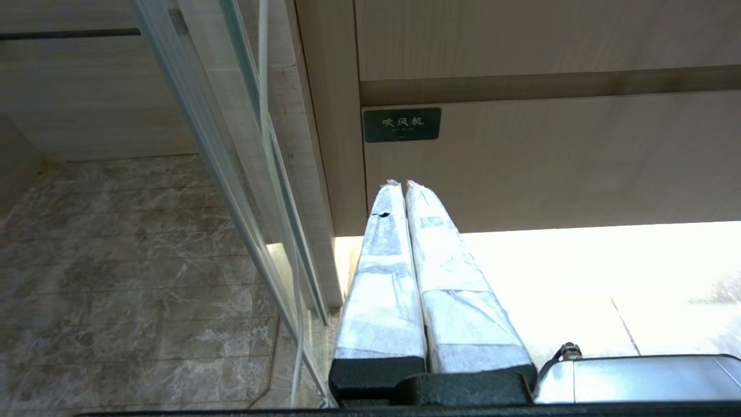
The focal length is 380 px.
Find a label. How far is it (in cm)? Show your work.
Position in the image: (402, 124)
Edge pixels: (363, 126), (440, 123)
Size in the image = √((440 - 363)² + (126 - 123)²) = 77 px
True size ≈ 10.1 cm
Distance = focal length · true size / size in the image = 380 · 10.1 / 77 = 49.8 cm
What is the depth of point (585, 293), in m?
0.81
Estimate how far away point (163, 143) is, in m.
1.09
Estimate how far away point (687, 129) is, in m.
0.52
